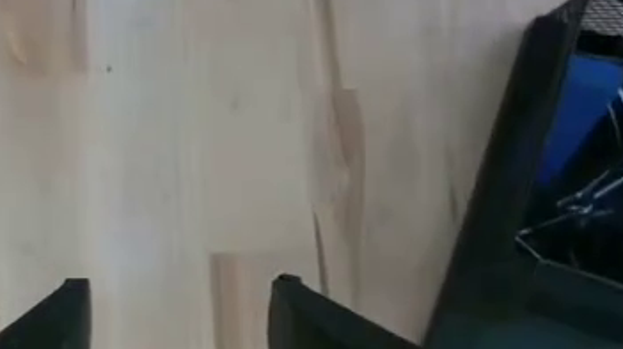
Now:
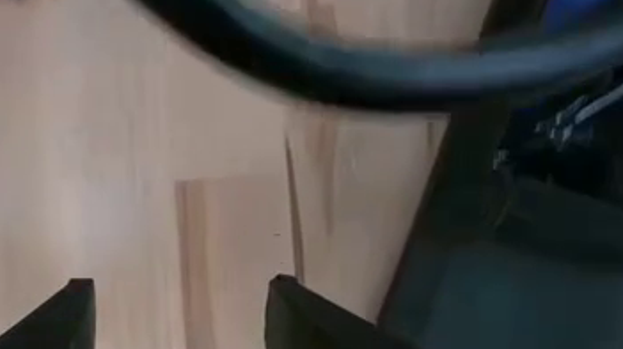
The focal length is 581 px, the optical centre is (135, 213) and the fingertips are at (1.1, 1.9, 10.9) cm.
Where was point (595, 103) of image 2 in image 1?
[615, 182]
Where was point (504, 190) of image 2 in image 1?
[527, 267]
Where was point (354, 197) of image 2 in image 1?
[379, 269]
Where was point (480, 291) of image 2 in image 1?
out of view
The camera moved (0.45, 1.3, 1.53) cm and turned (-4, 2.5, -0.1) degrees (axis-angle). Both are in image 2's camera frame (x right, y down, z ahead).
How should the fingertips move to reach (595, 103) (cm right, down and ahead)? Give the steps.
Match in image 1: (615, 182)
Lens distortion: small
With the camera's turn undone = (615, 182) rotated by (4, -2.5, 0.1) degrees = (577, 144)
Shift in y = 144 - 103 = 41 px
Pixels from centre = 144 - 213 = -69 px
Depth = (focal length * move down - pixels from centre * move ahead) / shift = (581 * 1.3 - (-69) * 1.53) / 41 = (755.3 - (-105.57)) / 41 = 860.87 / 41 = 21.0 cm
Right of the camera ~ 16.9 cm
Down from the camera ~ -4.0 cm
Offset = (right, down, depth) - fingertips = (16.9, -4.0, 21.0) - (1.1, 1.9, 10.9) = (15.8, -5.9, 10.1) cm
Would the fingertips close on that exact spot? no
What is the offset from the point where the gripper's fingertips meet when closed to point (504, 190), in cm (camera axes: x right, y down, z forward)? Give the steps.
Match in image 1: (527, 267)
Lens distortion: small
With the camera's turn undone = (527, 267) rotated by (4, -2.5, 0.1) degrees = (490, 226)
Shift in y = 226 - 190 = 36 px
Pixels from centre = 226 - 213 = 13 px
Depth = (focal length * move down - pixels from centre * move ahead) / shift = (581 * 1.3 - 13 * 1.53) / 36 = (755.3 - 19.89) / 36 = 735.41 / 36 = 20.4 cm
Right of the camera ~ 13.2 cm
Down from the camera ~ -0.8 cm
Offset = (right, down, depth) - fingertips = (13.2, -0.8, 20.4) - (1.1, 1.9, 10.9) = (12.1, -2.7, 9.5) cm
Would the fingertips close on that exact spot? no
